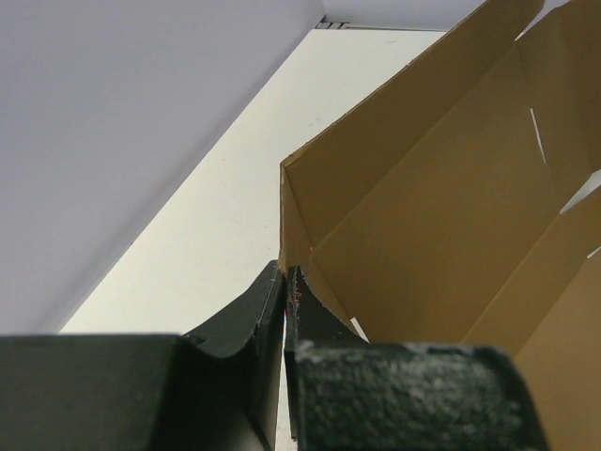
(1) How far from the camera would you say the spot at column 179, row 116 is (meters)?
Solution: The depth is 0.651 m.
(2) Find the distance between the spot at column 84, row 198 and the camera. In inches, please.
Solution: That's 22.4 in.
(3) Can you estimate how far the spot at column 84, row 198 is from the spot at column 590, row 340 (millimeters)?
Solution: My estimate is 670 mm.
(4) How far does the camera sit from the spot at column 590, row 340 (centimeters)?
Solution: I'd say 35.3 cm.
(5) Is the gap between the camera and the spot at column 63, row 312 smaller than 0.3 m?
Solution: No.
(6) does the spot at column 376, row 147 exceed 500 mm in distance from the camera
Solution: No.
